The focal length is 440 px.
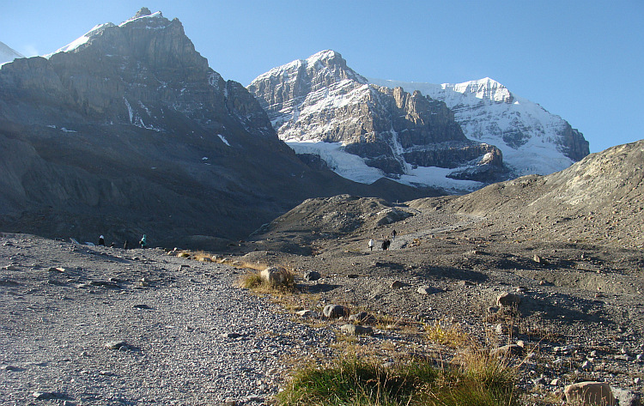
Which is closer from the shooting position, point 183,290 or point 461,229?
point 183,290

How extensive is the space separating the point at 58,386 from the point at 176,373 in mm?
1192

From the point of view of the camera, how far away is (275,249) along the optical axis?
1398 inches

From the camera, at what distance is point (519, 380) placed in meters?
5.05

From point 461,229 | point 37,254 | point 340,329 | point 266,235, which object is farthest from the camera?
point 266,235

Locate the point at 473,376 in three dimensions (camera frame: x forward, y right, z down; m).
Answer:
(4.29, 1.49, 1.70)

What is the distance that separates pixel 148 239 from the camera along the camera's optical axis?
50625mm

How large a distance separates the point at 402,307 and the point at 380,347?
299cm

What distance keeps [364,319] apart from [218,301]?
3680 mm

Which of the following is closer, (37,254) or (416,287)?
(416,287)

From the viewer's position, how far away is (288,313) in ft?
28.1

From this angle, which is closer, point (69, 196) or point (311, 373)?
point (311, 373)

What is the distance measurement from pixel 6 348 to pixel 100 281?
6.07 metres

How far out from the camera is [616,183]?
30.9 metres

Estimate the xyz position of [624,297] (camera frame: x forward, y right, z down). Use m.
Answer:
(11.21, 7.76, 2.42)

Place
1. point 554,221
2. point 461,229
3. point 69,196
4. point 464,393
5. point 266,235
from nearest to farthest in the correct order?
point 464,393 < point 554,221 < point 461,229 < point 266,235 < point 69,196

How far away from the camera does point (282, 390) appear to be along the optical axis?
4582mm

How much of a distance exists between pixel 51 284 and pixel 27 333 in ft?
14.5

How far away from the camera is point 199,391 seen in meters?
4.64

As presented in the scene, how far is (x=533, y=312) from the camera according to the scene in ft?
26.7

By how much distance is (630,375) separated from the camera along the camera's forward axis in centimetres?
552

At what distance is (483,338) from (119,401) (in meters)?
5.25

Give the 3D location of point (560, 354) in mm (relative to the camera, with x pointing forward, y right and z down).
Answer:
(6320, 3445, 2198)
